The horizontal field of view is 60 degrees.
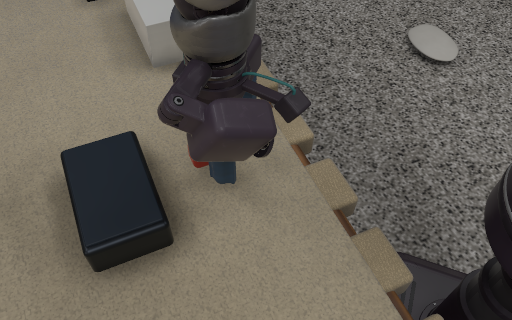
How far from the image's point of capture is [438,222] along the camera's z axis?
5.081 feet

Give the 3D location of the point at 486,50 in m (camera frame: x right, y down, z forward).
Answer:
(1.112, -0.528, 2.148)

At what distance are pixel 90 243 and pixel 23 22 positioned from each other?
1.935 ft

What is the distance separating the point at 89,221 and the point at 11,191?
0.177m

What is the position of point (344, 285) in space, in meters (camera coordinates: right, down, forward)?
(0.114, 0.162, 0.574)

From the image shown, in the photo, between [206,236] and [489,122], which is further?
[489,122]

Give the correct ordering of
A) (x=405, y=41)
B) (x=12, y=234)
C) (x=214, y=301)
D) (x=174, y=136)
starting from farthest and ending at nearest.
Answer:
(x=405, y=41) > (x=174, y=136) > (x=12, y=234) > (x=214, y=301)

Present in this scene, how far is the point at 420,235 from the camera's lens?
4.971 feet

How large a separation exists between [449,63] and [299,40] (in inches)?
27.93

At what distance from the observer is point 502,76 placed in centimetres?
203.3

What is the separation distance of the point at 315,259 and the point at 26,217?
0.406 meters

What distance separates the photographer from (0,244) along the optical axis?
0.598 m

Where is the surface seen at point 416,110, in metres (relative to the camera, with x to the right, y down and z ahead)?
(0.679, -0.209, 1.885)

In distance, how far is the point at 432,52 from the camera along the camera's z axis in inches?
81.16

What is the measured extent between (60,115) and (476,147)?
1.576 meters

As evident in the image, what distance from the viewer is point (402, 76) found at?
6.617 ft

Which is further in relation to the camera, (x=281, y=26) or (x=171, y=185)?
(x=281, y=26)

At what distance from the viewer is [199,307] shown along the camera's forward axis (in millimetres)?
552

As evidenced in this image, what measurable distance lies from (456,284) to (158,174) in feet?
3.015

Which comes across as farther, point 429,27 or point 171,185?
point 429,27

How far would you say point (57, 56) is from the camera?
83.9cm

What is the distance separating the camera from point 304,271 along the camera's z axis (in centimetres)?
58.5

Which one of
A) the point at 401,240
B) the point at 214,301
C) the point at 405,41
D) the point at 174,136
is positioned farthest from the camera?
the point at 405,41
